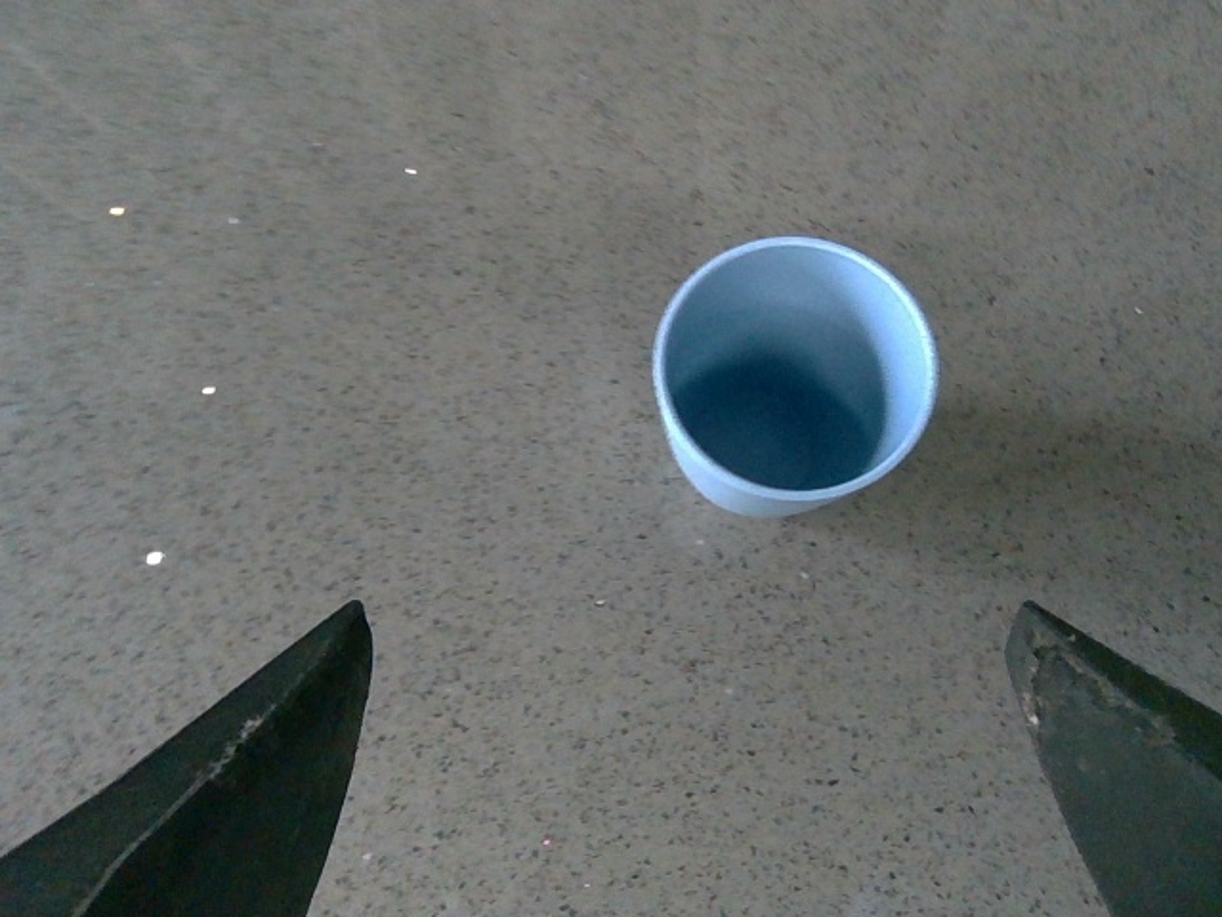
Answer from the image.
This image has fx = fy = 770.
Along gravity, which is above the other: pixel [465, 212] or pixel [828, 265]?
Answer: pixel [828, 265]
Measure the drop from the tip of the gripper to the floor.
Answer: 20 cm
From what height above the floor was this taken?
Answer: 31 cm
